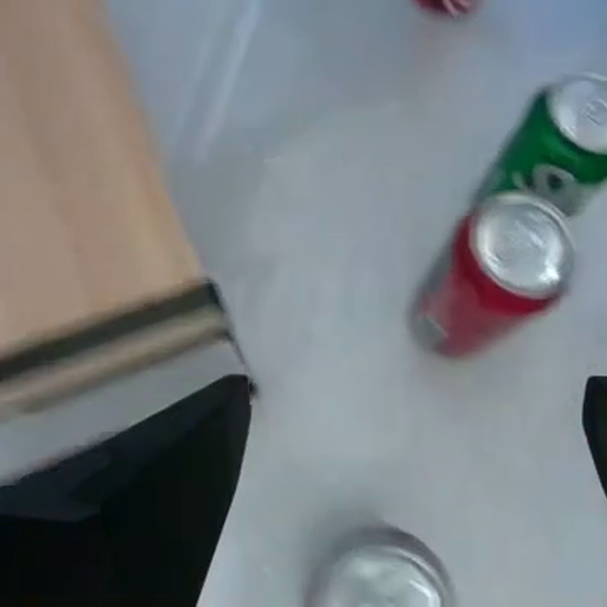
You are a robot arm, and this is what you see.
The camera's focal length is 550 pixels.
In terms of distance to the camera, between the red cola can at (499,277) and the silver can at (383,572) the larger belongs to the red cola can.
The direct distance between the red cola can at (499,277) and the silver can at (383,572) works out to 0.141 meters.
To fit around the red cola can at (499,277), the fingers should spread 0.054 meters.
